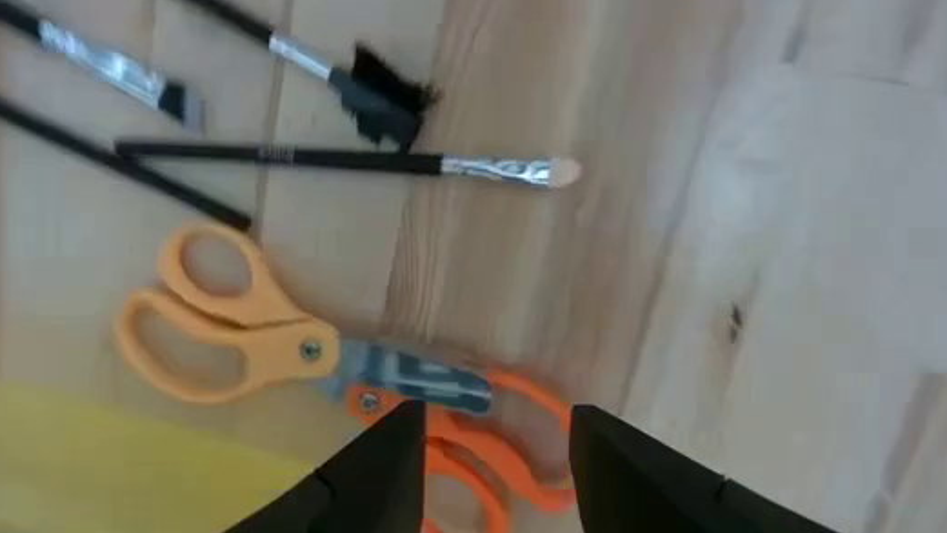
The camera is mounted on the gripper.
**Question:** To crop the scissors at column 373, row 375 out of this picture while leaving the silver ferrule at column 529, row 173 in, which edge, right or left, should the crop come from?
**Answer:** left

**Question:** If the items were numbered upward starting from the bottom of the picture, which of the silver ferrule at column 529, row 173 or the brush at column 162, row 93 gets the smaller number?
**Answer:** the silver ferrule

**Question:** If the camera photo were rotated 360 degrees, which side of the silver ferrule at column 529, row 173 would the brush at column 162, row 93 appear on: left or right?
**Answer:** left

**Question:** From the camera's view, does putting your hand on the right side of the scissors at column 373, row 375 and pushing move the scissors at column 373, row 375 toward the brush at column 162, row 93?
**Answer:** yes

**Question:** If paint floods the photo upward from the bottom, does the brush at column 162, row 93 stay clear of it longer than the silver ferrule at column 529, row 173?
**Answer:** yes

